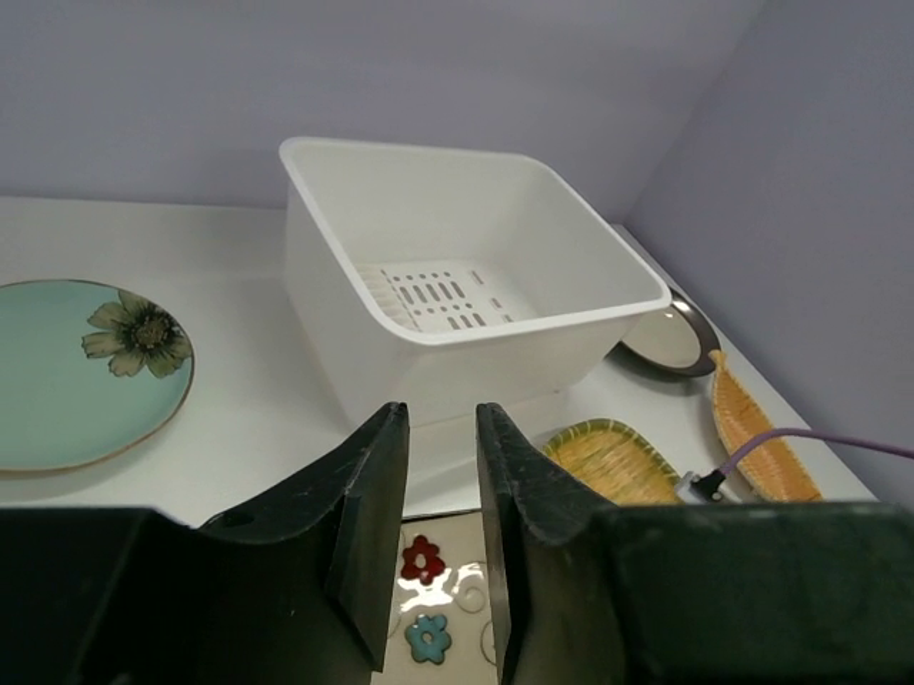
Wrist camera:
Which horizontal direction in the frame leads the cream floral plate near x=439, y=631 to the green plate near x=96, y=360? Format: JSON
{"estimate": "left"}

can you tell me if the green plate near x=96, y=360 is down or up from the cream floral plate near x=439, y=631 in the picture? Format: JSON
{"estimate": "up"}

